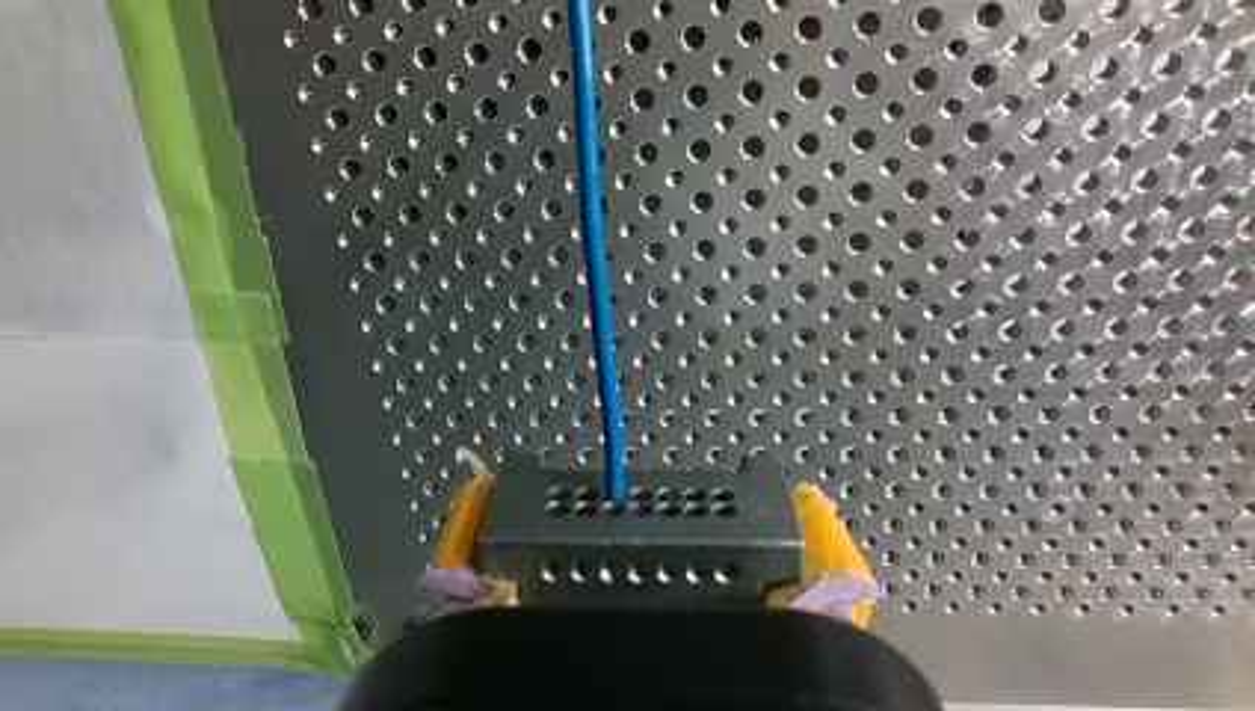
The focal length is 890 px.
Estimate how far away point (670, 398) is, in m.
0.395
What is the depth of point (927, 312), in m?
0.361
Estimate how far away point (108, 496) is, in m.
0.471
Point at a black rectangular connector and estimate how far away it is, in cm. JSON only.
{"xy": [637, 534], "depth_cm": 11.3}
